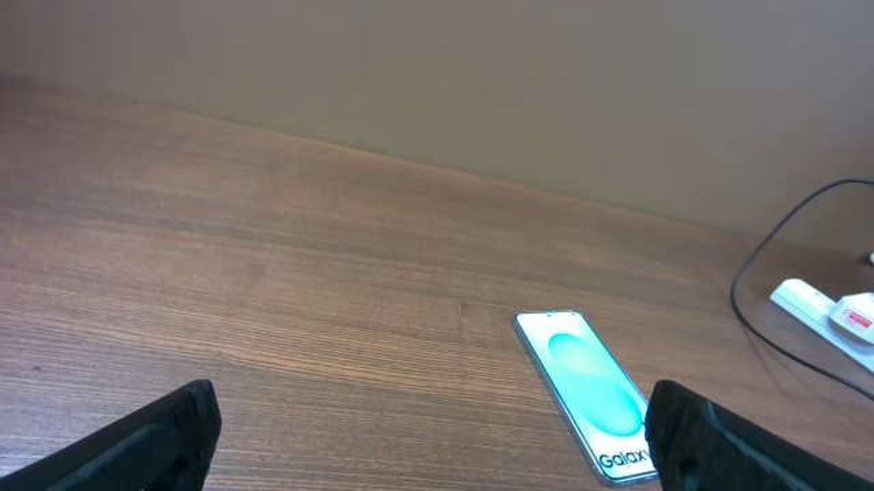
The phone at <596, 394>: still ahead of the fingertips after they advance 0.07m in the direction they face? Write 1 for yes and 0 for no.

1

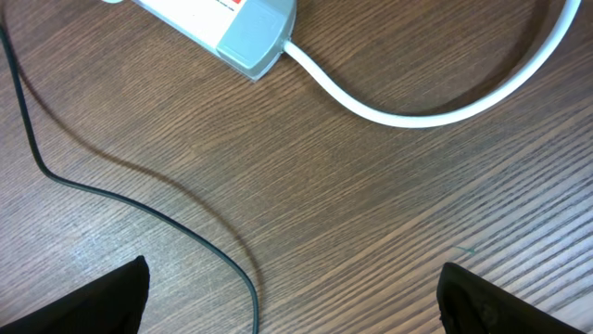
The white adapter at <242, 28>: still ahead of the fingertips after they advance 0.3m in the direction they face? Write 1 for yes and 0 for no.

0

